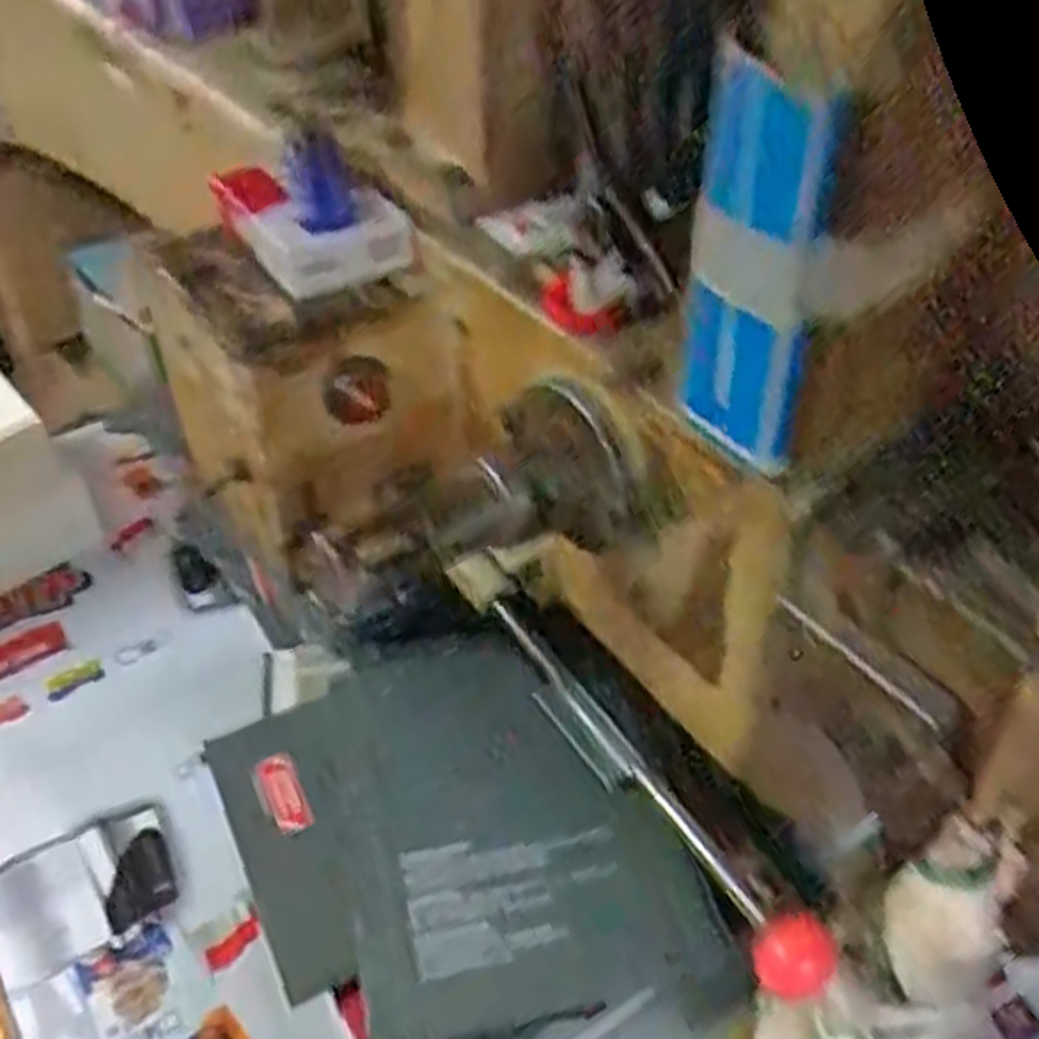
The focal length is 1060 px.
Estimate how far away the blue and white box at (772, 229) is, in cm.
30.0
